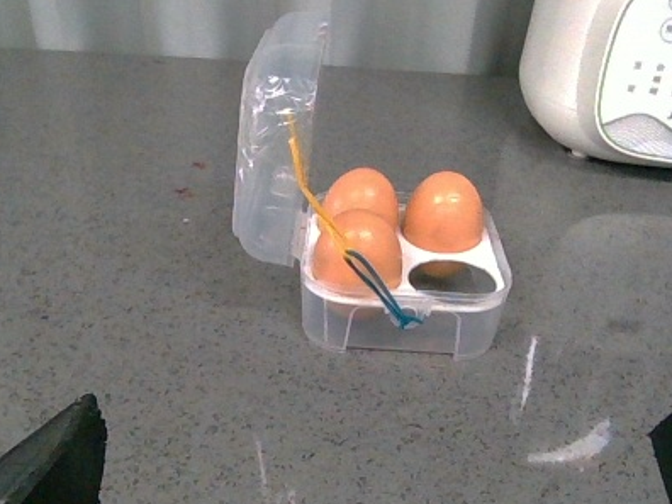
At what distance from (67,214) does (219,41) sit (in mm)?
389

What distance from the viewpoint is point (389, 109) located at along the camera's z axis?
64.4 centimetres

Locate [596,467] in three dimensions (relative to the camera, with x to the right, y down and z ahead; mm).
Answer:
(104, 86, 270)

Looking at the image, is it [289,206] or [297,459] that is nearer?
[297,459]

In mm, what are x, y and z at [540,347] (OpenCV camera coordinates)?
(101, 47, 337)

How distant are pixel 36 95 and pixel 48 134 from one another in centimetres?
10.6

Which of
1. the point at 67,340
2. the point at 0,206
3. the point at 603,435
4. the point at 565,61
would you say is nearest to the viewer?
the point at 603,435

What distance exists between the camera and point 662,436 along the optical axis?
0.100 meters

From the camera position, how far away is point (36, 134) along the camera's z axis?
0.536m

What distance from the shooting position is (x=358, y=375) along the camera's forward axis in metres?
0.309

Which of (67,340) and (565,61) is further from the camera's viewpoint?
(565,61)

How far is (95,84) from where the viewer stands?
0.659 metres

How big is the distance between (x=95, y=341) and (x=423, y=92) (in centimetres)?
47.8

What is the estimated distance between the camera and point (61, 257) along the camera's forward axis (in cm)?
38.1

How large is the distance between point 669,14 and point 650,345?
242 millimetres

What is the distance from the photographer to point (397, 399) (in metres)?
0.297

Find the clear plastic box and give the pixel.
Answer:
(406,316)

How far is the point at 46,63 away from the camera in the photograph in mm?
711
